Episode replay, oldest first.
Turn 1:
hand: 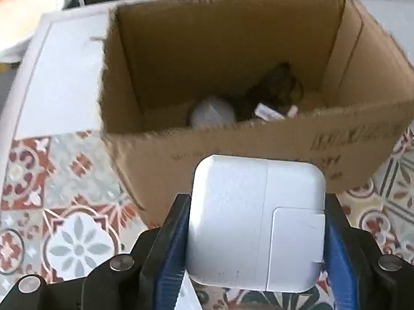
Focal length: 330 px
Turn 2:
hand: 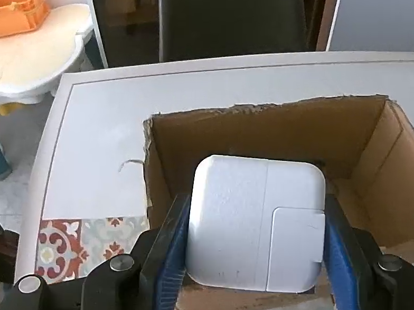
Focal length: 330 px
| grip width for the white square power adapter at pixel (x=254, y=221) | 43 millimetres |
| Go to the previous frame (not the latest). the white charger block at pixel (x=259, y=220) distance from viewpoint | 97 millimetres |
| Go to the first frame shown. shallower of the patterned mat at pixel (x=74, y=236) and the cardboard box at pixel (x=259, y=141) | the cardboard box |
